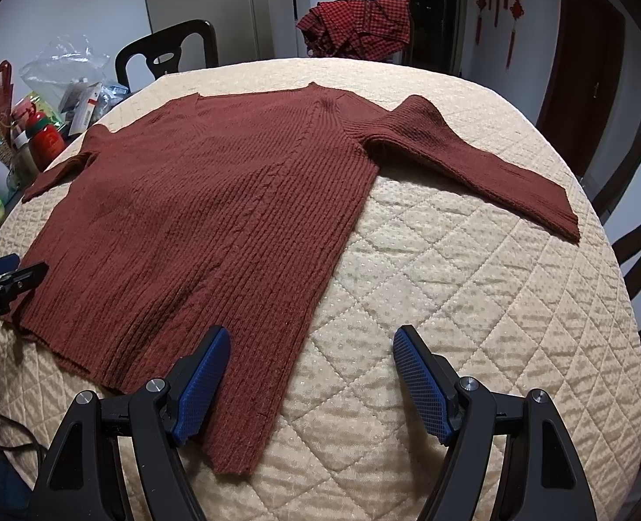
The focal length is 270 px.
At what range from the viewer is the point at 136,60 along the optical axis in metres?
0.603

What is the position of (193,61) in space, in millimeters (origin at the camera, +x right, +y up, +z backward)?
(-450, 722, -691)

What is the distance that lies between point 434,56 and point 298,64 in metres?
2.869

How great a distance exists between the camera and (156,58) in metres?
0.580

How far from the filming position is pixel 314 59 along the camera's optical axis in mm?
455

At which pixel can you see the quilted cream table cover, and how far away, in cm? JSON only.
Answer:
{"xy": [464, 290], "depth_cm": 12.8}

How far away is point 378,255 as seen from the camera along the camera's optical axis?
0.472ft

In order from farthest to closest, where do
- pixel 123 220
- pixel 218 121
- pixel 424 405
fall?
1. pixel 218 121
2. pixel 123 220
3. pixel 424 405

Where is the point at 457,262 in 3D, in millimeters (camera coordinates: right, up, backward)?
(78, -1, -139)

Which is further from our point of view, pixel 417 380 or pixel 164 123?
pixel 164 123

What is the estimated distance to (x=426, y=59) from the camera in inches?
88.59

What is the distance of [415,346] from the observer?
9.3 cm

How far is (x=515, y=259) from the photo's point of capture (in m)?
0.139

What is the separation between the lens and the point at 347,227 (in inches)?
5.94

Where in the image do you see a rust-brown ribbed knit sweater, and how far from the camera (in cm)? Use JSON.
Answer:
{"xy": [207, 211], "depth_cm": 15.2}

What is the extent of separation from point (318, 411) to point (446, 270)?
9.7cm

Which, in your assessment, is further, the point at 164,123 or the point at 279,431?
the point at 164,123

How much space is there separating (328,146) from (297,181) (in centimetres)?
4.8

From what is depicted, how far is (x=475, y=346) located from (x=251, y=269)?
11.7 cm
